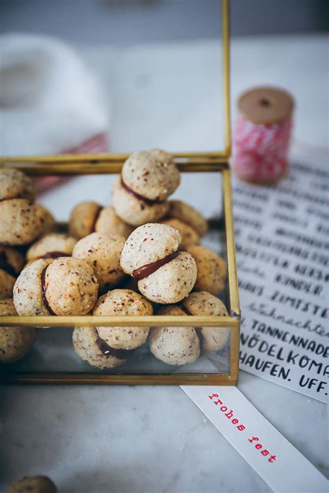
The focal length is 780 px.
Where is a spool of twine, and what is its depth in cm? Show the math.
Pixel: (262, 135)
Edges: (257, 183), (268, 87)
Apparent size = √((268 - 257)² + (183 - 87)²) = 97 px
Physical size ≈ 5.4 cm
Depth = focal length × physical size / apparent size = 780 × 5.4 / 97 = 43.4 cm
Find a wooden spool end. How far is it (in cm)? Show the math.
Pixel: (266, 105)
Edges: (237, 105), (293, 105)
Apparent size = 293 - 237 = 56 px
Physical size ≈ 3.1 cm
Depth = focal length × physical size / apparent size = 780 × 3.1 / 56 = 43.2 cm
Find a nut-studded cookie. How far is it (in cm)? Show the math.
Pixel: (55, 288)
Edges: (14, 293), (97, 283)
Apparent size = √((97 - 14)² + (293 - 283)²) = 84 px
Physical size ≈ 3.7 cm
Depth = focal length × physical size / apparent size = 780 × 3.7 / 84 = 34.4 cm
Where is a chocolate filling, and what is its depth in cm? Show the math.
Pixel: (44, 290)
Edges: (43, 269), (51, 314)
Apparent size = √((51 - 43)² + (314 - 269)²) = 46 px
Physical size ≈ 2.0 cm
Depth = focal length × physical size / apparent size = 780 × 2.0 / 46 = 33.9 cm
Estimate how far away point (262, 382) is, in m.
0.37
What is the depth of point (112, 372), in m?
0.36
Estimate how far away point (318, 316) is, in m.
0.39
